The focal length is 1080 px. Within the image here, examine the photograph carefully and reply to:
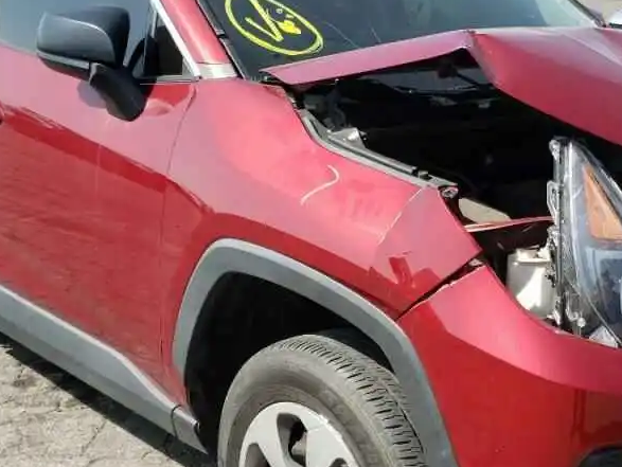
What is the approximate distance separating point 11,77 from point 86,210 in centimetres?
60

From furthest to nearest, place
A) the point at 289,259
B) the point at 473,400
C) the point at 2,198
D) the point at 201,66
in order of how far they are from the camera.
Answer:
the point at 2,198 → the point at 201,66 → the point at 289,259 → the point at 473,400

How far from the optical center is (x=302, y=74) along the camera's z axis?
2.64 meters

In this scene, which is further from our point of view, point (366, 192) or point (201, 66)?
point (201, 66)

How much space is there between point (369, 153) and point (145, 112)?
0.77 m

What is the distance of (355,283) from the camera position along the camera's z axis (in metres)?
2.26

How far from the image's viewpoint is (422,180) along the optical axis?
226 centimetres

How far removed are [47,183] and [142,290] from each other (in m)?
0.54

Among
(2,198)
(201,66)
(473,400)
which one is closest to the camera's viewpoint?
(473,400)

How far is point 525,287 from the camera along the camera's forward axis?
2.09 meters

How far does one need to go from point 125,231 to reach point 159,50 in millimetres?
495

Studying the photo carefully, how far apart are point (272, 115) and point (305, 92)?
11cm

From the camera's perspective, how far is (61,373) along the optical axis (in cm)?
437

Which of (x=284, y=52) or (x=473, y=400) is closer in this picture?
(x=473, y=400)

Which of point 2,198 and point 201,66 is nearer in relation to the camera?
point 201,66

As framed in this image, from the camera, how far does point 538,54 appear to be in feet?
7.73

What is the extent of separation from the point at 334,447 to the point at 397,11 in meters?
1.52

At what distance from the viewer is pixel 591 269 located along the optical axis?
2030 millimetres

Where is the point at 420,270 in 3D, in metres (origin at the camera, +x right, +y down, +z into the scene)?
(0.22, 0.07, 2.13)

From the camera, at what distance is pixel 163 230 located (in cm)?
283

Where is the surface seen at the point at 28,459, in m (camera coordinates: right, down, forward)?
(-0.94, 0.75, 3.68)

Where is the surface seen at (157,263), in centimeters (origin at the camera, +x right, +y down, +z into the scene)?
(-39, 8, 287)

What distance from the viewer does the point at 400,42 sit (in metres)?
2.59
